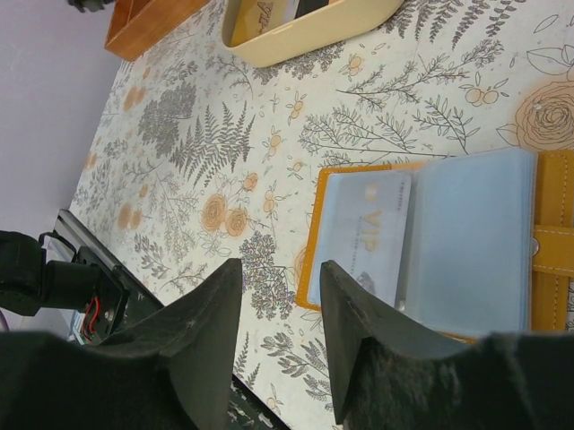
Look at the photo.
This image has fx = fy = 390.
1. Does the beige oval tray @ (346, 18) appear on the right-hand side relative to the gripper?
Yes.
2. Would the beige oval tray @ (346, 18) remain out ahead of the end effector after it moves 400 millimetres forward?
No.
